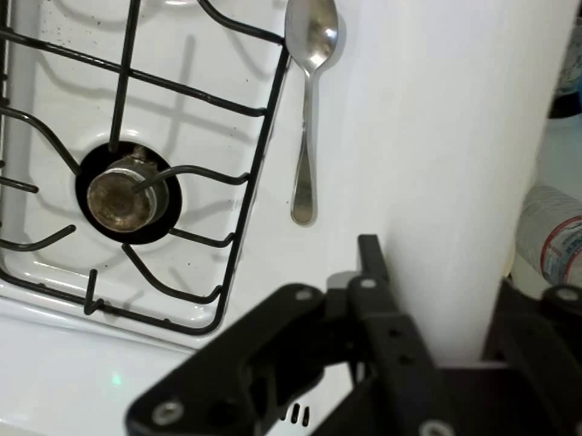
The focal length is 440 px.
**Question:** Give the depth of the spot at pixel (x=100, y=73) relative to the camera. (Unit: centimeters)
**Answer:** It's about 40.7 centimeters away.

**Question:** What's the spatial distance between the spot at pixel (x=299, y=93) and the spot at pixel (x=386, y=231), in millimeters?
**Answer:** It comes to 249 millimeters.

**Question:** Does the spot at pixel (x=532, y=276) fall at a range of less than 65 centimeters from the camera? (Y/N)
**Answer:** Y.

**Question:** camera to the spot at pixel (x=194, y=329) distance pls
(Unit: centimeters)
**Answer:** 44.7 centimeters or so.

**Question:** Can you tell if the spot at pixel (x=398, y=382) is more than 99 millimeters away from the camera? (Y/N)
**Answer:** N.

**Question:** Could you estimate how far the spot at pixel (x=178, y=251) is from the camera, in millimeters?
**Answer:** Roughly 448 millimeters.

